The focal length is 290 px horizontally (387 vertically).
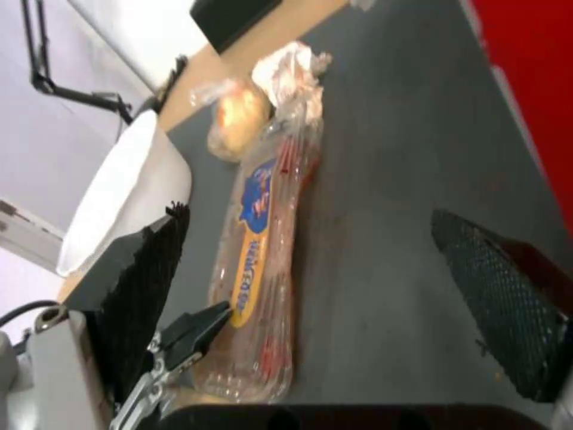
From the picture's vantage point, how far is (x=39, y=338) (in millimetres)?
66

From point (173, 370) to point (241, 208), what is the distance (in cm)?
12.0

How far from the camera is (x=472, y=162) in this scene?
219 millimetres

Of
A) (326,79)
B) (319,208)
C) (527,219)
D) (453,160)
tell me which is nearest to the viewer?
(527,219)

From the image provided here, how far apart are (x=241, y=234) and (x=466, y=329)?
18.3 centimetres

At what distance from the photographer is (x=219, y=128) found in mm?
395

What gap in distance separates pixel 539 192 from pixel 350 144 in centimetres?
15.8

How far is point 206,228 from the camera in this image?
403mm

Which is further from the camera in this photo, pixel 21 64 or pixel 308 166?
pixel 21 64

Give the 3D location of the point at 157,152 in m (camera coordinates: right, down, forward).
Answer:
(-0.185, -0.069, 0.415)

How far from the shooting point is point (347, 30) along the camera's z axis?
38.6cm

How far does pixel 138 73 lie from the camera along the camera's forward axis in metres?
0.998

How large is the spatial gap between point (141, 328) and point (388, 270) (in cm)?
18.4

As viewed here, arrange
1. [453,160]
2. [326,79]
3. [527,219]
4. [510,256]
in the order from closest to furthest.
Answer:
[510,256], [527,219], [453,160], [326,79]

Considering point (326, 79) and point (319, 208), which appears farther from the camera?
point (326, 79)

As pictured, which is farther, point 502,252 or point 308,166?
point 308,166

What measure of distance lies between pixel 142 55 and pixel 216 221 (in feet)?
2.544

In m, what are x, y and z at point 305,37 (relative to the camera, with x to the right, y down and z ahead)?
(0.029, -0.208, 0.449)

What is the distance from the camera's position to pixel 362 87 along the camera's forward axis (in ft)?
1.071

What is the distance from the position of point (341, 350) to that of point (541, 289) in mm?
163

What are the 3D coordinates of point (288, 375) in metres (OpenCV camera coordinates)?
(0.001, 0.087, 0.212)

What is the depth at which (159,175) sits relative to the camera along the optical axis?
41.1cm

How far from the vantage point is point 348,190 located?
0.920 feet
